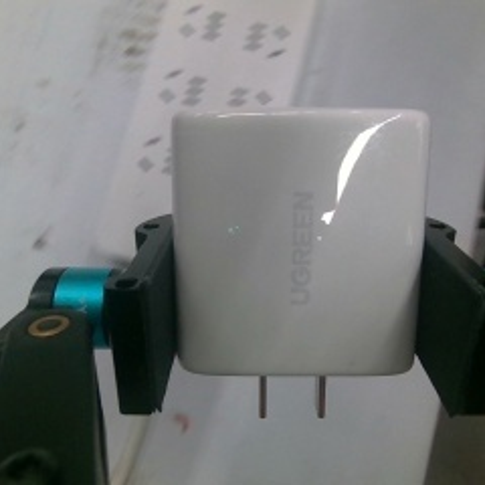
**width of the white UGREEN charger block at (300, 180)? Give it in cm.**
5.0 centimetres

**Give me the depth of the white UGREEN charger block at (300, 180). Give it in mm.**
86 millimetres

